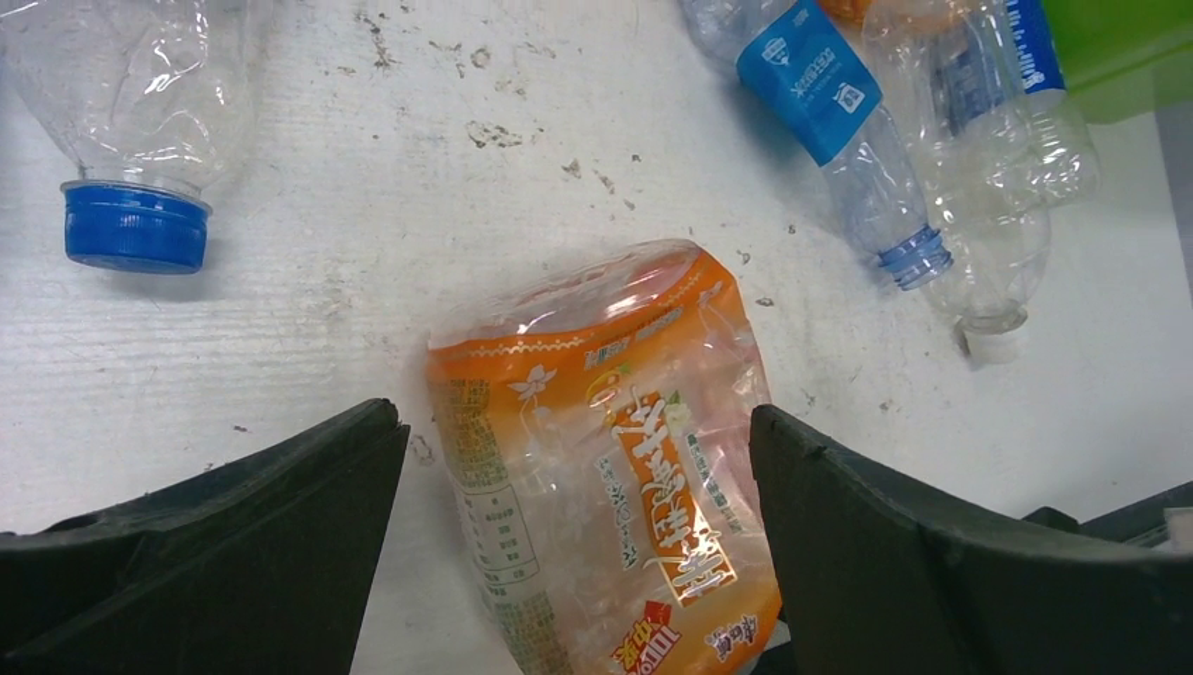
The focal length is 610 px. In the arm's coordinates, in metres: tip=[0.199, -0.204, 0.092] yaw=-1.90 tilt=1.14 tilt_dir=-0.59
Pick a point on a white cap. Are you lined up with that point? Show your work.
White cap: at (996, 348)
Where the gripper would land, going straight down: (530, 420)
Gap right in the picture: about 0.300 m
Gap up in the picture: about 0.054 m
Picture right, in the arm's axes = (cos(yaw), sin(yaw)) = (cos(-1.90), sin(-1.90)) = (-0.323, -0.946)
Picture up, in the arm's axes = (-sin(yaw), cos(yaw)) = (0.946, -0.323)
Move = gap right * picture right + gap up * picture up = 0.300 * (-0.323, -0.946) + 0.054 * (0.946, -0.323) = (-0.046, -0.301) m
Goal = tip + move = (0.199, -0.204) + (-0.046, -0.301) = (0.153, -0.505) m
Length of the move = sqrt((-0.046)^2 + (-0.301)^2) = 0.304 m
Lined up (within 0.02 m)? 0.304 >= 0.02, so no
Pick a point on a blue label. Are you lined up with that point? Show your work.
Blue label: at (801, 69)
Where the gripper would land, going straight down: (530, 420)
Gap right in the picture: about 0.131 m
Gap up in the picture: about 0.162 m
Picture right, in the arm's axes = (cos(yaw), sin(yaw)) = (cos(-1.90), sin(-1.90)) = (-0.323, -0.946)
Picture up, in the arm's axes = (-sin(yaw), cos(yaw)) = (0.946, -0.323)
Move = gap right * picture right + gap up * picture up = 0.131 * (-0.323, -0.946) + 0.162 * (0.946, -0.323) = (0.111, -0.176) m
Goal = tip + move = (0.199, -0.204) + (0.111, -0.176) = (0.310, -0.380) m
Length of the move = sqrt(0.111^2 + (-0.176)^2) = 0.208 m
Lined up (within 0.02 m)? 0.208 >= 0.02, so no
